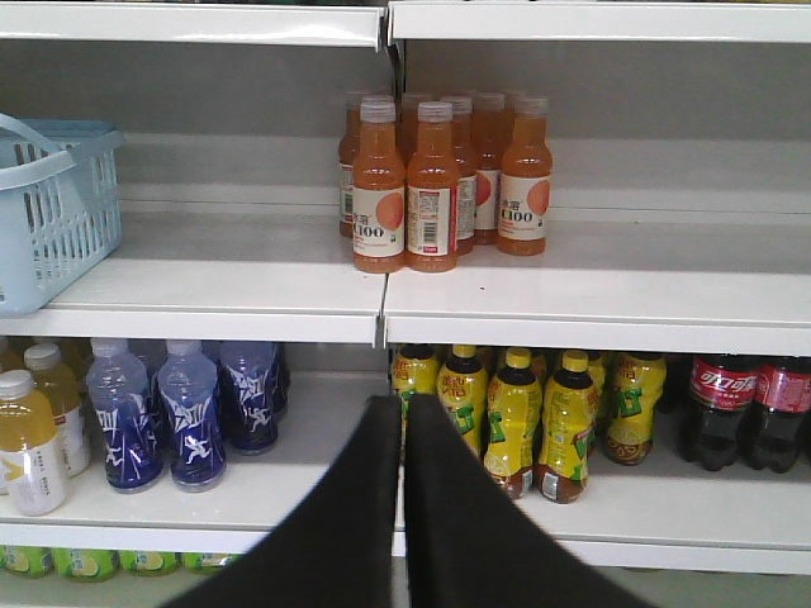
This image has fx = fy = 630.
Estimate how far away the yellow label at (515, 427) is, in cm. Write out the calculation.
Real size ≈ 5.5 cm
Endpoints: (491, 426), (535, 428)
Size in pixels = √((535 - 491)² + (428 - 426)²) = 44 px
Depth = focal length · real size / size in pixels = 630 · 5.5 / 44 = 78.8 cm
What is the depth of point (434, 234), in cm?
74.2
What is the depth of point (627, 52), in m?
0.869
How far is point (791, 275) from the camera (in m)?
0.764
